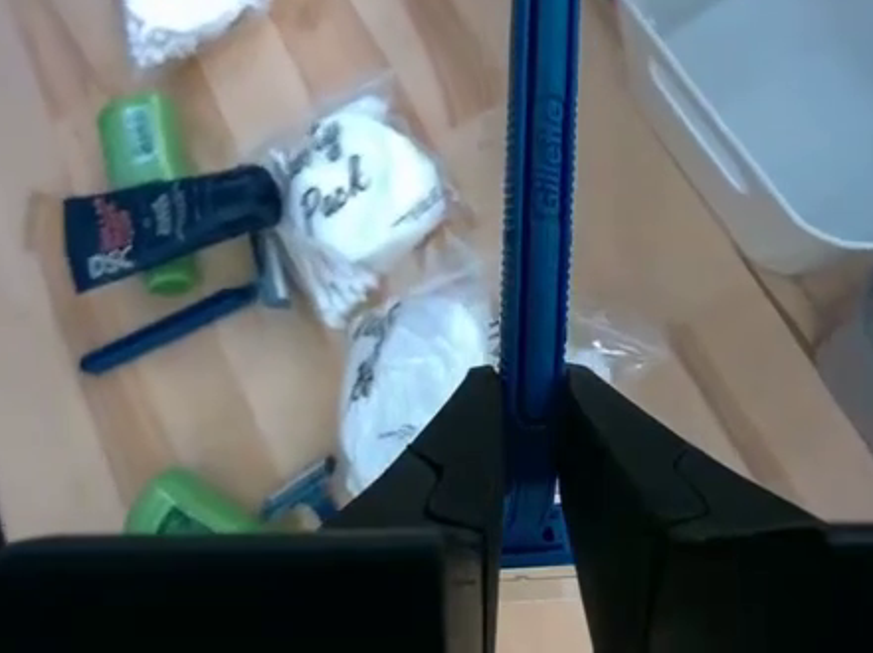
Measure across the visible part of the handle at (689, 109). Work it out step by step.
Real size ≈ 5.8 cm
Opposite edges: (651, 58), (747, 187)
Size in pixels = √((747 - 651)² + (187 - 58)²) = 161 px
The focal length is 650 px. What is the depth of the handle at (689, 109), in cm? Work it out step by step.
Distance from the camera = focal length × real size / size in pixels = 650 × 5.8 / 161 = 23.4 cm
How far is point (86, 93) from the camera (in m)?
0.354
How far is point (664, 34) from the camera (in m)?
0.287
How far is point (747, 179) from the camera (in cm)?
20.7
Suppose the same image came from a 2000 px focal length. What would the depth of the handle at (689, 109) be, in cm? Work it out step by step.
Distance from the camera = focal length × real size / size in pixels = 2000 × 5.8 / 161 = 72.0 cm
